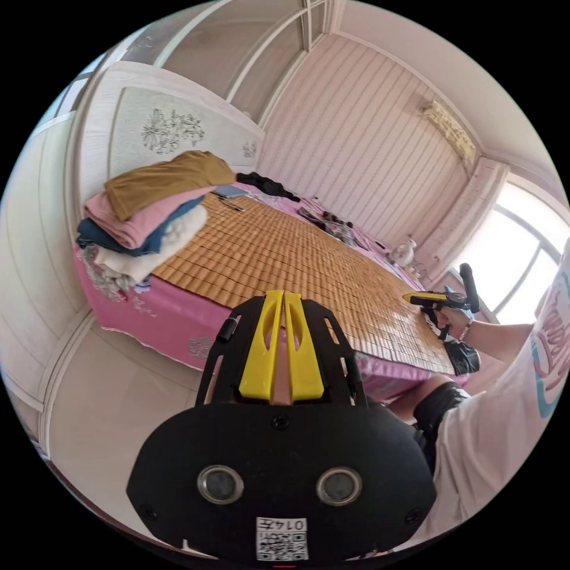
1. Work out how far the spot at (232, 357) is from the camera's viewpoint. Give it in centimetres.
Estimated at 7.2 centimetres.
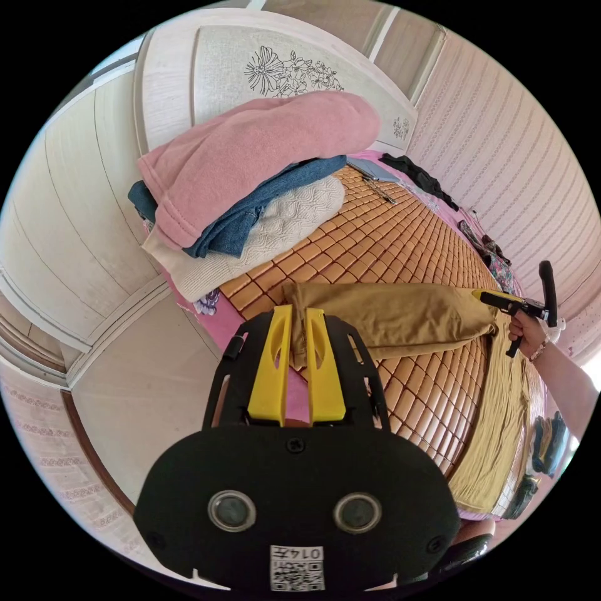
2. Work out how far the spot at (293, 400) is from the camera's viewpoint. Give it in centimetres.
Estimated at 18.3 centimetres.
